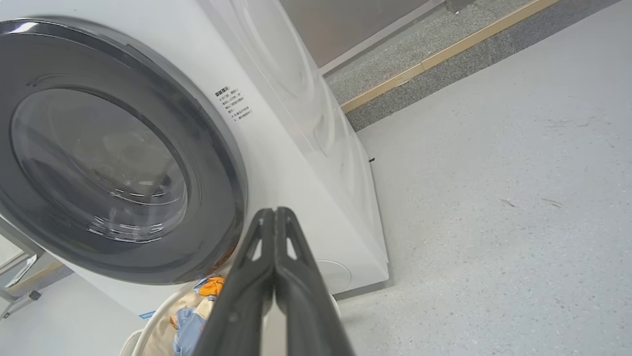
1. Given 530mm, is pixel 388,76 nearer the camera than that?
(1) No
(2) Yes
(1)
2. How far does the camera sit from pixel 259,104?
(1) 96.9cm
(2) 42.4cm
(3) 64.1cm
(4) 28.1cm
(2)
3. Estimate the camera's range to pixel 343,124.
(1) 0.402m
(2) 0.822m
(2)
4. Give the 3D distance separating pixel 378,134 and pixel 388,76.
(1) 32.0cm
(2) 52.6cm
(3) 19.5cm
(3)
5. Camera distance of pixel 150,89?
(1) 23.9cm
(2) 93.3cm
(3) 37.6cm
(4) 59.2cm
(3)
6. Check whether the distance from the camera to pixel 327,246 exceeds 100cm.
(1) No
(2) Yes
(1)
